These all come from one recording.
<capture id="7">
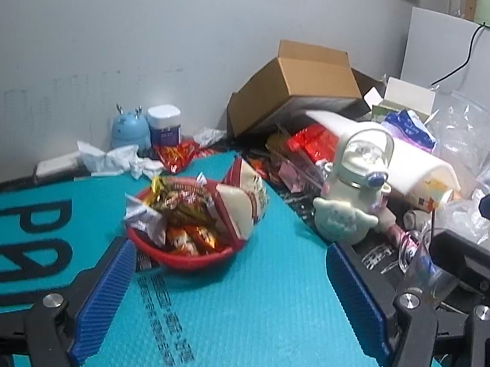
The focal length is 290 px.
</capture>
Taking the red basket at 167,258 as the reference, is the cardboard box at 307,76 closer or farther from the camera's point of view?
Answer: farther
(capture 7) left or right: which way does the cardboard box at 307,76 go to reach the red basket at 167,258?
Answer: left
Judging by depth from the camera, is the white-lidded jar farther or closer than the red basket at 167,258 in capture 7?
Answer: farther
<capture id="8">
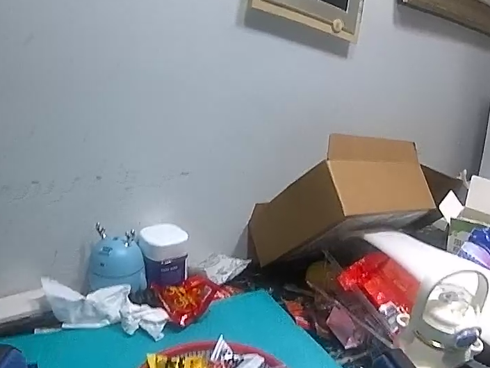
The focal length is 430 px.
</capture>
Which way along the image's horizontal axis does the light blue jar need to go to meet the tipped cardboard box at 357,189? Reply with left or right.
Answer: right
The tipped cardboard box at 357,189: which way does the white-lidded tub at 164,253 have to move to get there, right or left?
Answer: right
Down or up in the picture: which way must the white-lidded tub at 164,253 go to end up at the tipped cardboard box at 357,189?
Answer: up
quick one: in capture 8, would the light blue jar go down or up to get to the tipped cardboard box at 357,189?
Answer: up
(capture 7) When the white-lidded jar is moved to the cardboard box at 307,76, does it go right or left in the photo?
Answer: right
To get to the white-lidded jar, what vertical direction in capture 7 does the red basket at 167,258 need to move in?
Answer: up
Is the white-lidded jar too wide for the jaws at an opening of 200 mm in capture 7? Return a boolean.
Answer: false
